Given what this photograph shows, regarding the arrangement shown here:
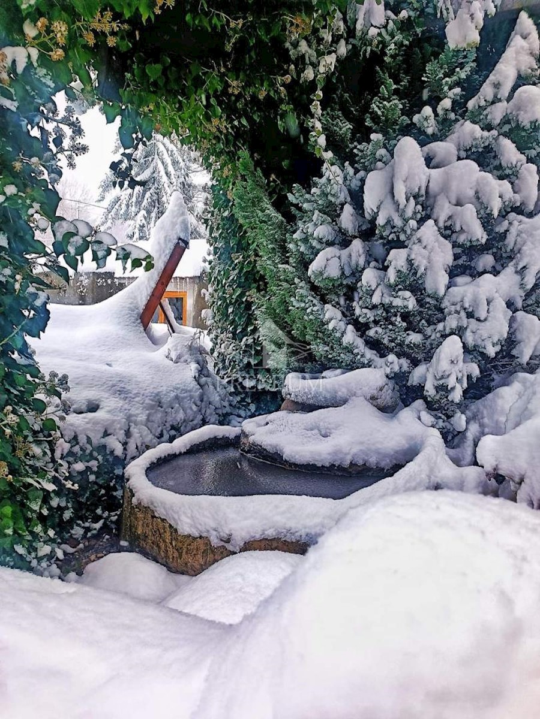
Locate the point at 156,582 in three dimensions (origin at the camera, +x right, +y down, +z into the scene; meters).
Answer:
(-0.38, 0.74, 1.58)

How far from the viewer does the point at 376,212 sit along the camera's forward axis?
7.45 ft

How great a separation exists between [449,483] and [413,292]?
0.97 meters

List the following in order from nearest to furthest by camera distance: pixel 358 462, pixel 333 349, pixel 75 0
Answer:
pixel 75 0
pixel 358 462
pixel 333 349

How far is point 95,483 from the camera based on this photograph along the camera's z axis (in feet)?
7.80

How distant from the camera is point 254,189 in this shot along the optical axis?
2768 millimetres

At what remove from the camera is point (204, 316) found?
3.98m

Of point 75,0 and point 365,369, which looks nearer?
point 75,0

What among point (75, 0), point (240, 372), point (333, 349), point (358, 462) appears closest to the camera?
point (75, 0)

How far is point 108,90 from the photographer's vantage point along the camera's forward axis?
1795 mm

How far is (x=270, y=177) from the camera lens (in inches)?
119

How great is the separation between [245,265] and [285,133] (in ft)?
3.08

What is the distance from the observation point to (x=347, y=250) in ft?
7.71

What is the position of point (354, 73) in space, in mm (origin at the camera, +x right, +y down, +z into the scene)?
(468, -1575, 2633)

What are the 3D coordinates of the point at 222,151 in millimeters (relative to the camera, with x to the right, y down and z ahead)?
(-309, -1364, 3135)

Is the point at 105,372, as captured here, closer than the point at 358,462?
No

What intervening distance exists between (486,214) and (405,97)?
0.79 meters

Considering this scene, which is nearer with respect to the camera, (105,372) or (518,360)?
(518,360)

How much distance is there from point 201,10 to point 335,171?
34.5 inches

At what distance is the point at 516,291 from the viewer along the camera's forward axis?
87.4 inches

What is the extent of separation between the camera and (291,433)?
2291 mm

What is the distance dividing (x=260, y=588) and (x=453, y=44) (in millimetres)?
2348

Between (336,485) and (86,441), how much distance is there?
125 centimetres
